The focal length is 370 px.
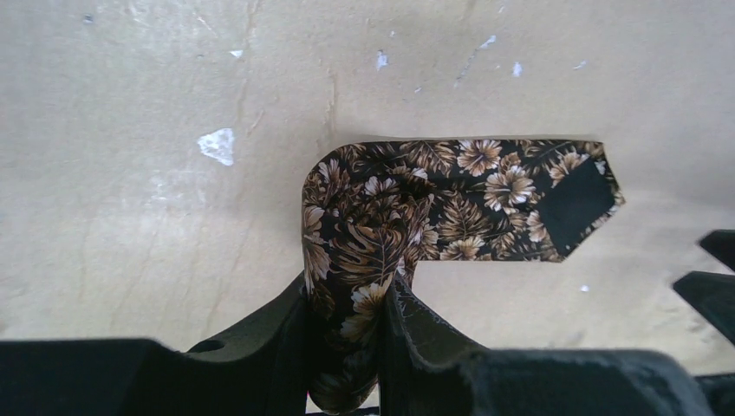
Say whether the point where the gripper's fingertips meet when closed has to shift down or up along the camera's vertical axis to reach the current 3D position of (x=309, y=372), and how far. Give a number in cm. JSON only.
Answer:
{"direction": "down", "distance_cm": 2.0}

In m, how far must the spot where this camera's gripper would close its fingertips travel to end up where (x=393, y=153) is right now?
0.067

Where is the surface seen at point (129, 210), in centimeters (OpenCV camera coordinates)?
(-11.4, -0.1, 17.4)

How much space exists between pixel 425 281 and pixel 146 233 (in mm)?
153

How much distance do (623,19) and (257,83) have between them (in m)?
0.187

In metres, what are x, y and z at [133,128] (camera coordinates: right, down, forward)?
(-0.104, -0.036, 0.161)

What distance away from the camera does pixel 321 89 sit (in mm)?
171

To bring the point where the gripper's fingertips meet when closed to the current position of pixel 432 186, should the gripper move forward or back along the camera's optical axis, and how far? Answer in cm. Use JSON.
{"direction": "forward", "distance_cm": 4.5}

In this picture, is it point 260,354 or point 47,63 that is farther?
point 47,63

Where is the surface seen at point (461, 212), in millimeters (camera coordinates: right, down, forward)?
(48, 1, 203)

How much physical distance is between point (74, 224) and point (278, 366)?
0.159m

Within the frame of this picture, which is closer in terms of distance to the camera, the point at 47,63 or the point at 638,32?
the point at 47,63

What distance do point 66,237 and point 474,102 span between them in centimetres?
20.7

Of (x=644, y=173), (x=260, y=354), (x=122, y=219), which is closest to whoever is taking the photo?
(x=260, y=354)

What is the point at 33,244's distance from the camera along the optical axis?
0.170m

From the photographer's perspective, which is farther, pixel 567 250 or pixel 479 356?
pixel 567 250

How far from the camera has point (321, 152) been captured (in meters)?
0.183

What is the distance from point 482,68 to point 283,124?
0.101 meters

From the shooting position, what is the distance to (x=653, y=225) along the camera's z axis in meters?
0.251

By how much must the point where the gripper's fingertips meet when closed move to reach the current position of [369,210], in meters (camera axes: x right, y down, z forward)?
(0.006, -0.026, 0.010)

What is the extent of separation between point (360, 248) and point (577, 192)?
0.544 ft

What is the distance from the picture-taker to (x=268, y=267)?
201 mm

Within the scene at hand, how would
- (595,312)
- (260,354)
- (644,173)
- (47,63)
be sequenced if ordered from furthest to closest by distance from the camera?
(595,312), (644,173), (47,63), (260,354)

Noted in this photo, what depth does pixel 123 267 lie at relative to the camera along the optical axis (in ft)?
0.602

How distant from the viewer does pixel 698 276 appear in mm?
161

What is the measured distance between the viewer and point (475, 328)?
9.93 inches

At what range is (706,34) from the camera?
0.666 feet
